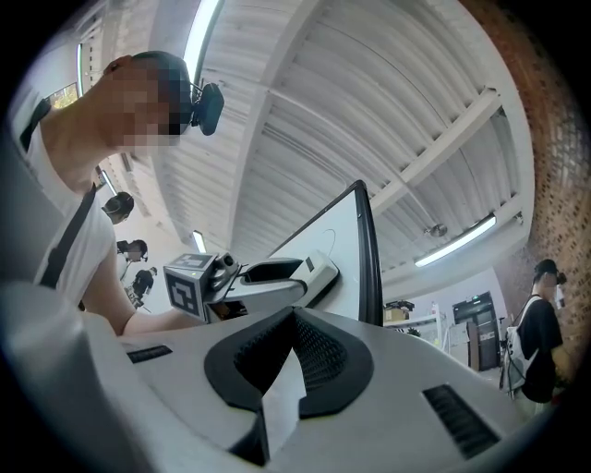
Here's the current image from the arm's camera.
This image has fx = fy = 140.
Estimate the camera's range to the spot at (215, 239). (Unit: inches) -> Depth: 140.8 in.
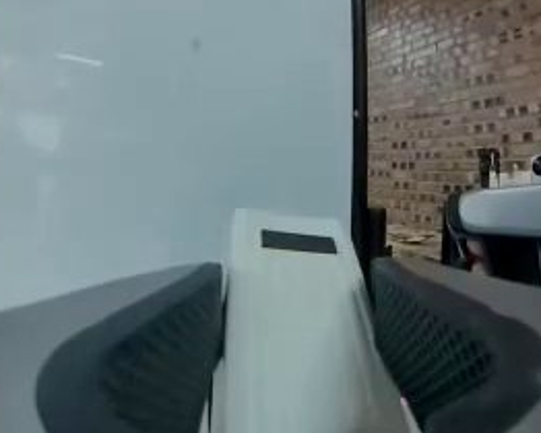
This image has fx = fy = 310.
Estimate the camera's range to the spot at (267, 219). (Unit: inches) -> Depth: 4.9 in.
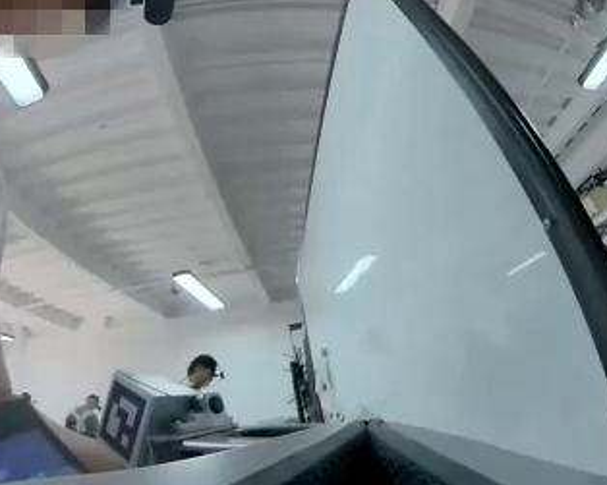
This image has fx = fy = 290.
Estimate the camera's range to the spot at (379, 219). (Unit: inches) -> Depth: 15.9 in.
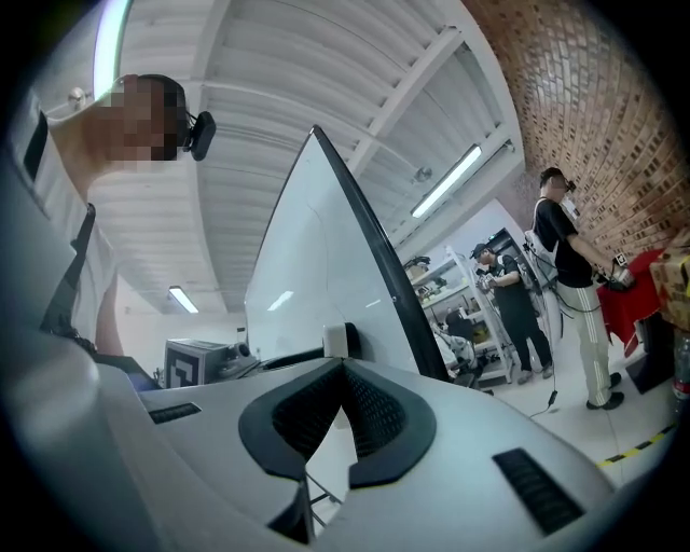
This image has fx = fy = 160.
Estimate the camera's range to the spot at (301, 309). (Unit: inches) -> Depth: 15.0 in.
